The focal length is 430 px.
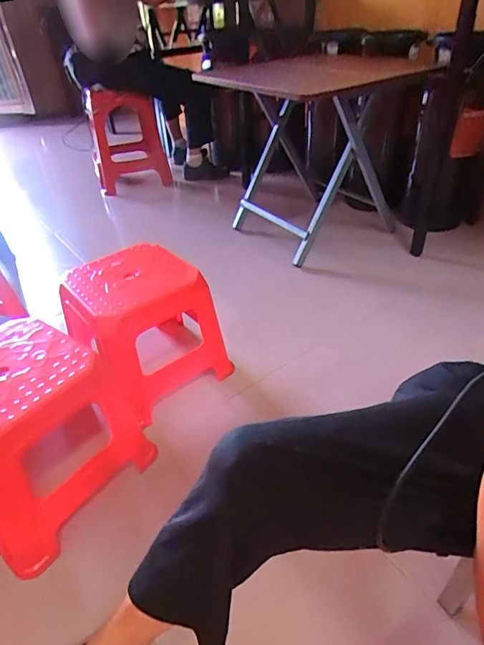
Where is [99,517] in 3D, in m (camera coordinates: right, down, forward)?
(-0.273, 0.375, 0.825)

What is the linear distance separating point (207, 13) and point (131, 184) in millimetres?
867

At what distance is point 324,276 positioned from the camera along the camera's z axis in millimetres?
1323

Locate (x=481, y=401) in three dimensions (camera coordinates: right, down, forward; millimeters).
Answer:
(210, 70, 378)

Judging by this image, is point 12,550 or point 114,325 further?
point 114,325

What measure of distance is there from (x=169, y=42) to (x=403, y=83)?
1.353m

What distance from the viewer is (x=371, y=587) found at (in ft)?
2.131

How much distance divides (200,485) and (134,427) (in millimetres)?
447

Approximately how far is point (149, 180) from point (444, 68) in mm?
1456

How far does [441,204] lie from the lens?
4.862 feet

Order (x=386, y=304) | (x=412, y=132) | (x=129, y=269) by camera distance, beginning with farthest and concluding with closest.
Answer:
(x=412, y=132)
(x=386, y=304)
(x=129, y=269)

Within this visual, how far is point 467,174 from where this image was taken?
4.719ft

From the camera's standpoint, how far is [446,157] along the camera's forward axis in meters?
1.431

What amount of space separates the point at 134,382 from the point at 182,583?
473mm

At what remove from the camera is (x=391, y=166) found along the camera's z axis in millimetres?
1535

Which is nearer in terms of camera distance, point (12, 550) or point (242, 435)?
point (242, 435)

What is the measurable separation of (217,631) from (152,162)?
225.0 cm

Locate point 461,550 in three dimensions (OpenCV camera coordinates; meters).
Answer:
(0.194, 0.203, 0.381)

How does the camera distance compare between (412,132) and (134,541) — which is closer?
(134,541)

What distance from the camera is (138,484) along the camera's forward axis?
0.876 meters

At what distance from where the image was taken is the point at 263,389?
3.403 feet

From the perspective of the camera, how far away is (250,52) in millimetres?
1752

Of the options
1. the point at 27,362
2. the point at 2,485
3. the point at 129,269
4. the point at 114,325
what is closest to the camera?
the point at 2,485
